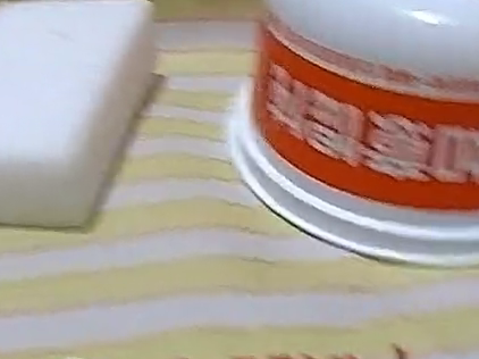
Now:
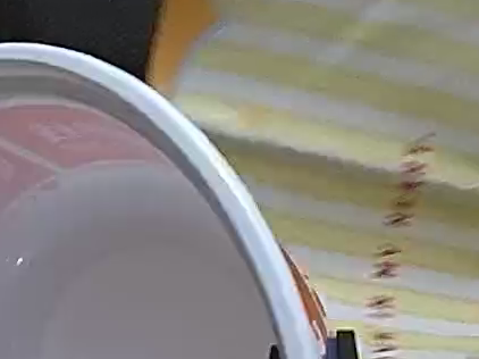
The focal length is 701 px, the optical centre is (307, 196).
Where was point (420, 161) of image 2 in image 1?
out of view
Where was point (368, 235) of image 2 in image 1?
out of view
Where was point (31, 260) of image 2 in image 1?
out of view
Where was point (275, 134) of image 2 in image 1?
out of view
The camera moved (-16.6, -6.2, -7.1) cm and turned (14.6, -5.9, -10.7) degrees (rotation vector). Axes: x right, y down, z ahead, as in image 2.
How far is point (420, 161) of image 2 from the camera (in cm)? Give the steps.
Match in image 1: out of view, so can't triangulate
Depth ≈ 35.9 cm
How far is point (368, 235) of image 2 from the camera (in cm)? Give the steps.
Match in image 1: out of view, so can't triangulate
Depth ≈ 37.2 cm
